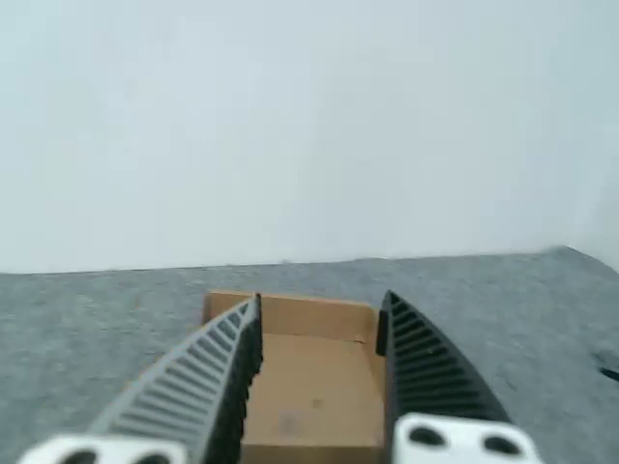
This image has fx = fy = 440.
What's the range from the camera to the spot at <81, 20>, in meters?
It's about 0.37 meters away.

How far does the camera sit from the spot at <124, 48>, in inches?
That's 15 inches.

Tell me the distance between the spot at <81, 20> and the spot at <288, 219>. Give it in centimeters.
That's roughly 29 centimeters.

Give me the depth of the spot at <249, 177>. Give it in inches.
Roughly 19 inches.

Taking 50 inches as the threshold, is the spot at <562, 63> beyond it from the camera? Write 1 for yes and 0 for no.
0

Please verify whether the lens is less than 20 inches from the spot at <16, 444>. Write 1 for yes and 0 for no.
1

